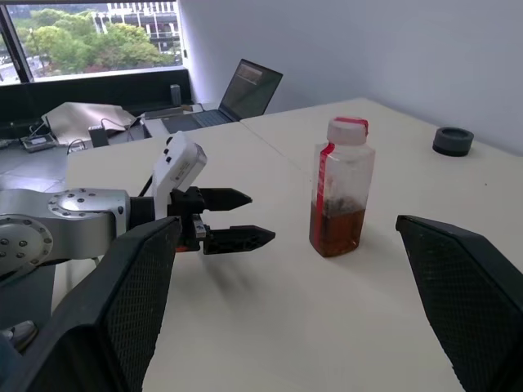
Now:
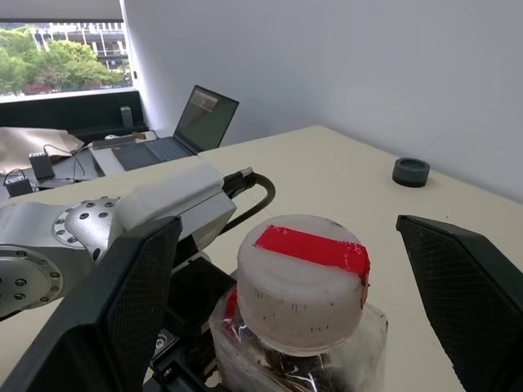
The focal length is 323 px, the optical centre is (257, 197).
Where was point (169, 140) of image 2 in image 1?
[214, 112]
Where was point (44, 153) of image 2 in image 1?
[101, 126]
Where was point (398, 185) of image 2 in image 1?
[437, 154]
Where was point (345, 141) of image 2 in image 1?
[387, 113]
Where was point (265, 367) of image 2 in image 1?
moved
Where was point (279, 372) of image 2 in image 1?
moved
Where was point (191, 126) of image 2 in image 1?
[235, 99]
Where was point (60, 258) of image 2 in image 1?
moved
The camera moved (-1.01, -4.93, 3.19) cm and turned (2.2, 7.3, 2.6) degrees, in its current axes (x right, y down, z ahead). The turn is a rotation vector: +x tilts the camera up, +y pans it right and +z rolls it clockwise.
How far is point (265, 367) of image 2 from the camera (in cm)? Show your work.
In image 1: it moved, so can't triangulate
Depth: about 9.4 cm
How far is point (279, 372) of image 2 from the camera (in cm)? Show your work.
In image 1: it moved, so can't triangulate
Depth: about 9.2 cm
